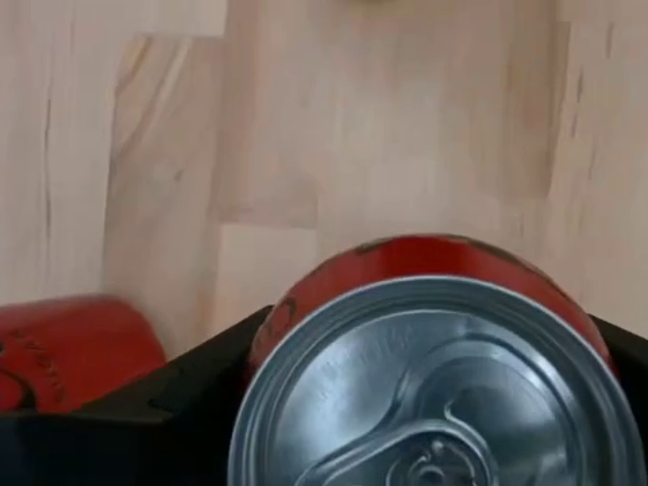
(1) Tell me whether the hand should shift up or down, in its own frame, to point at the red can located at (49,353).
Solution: down
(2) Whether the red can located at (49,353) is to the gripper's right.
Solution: no
